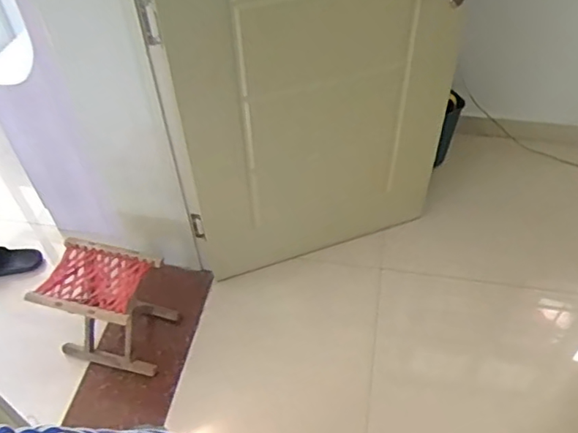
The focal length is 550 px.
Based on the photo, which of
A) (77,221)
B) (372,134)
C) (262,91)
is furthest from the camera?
(77,221)

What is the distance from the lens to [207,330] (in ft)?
5.946

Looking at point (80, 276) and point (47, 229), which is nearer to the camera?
point (80, 276)

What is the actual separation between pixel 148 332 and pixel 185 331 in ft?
0.386

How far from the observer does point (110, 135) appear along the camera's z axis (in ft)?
6.238

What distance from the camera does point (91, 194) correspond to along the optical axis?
199.4 centimetres

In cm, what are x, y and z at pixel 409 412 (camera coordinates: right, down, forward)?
(35.4, 57.6, 160.4)

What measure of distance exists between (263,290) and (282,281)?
0.248 ft

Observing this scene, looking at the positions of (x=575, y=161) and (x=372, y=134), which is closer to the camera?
(x=372, y=134)

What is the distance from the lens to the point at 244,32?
1328mm

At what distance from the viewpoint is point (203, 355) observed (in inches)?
69.38

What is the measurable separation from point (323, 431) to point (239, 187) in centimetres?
78.5

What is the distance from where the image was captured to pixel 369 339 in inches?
69.39

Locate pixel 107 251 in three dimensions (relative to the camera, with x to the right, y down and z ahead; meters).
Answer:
(-0.539, 0.105, 1.616)

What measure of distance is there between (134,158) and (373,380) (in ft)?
3.551

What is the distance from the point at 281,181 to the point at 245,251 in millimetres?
312

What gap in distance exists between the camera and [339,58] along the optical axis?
1473 millimetres

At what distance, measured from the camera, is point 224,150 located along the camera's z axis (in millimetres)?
1681

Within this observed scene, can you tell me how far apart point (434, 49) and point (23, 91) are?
148.0cm

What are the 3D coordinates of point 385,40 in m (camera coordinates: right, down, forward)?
(0.259, -0.471, 1.459)

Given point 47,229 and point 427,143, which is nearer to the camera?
point 427,143

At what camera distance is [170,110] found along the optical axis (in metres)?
1.507

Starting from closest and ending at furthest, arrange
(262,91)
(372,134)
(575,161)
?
(262,91) < (372,134) < (575,161)
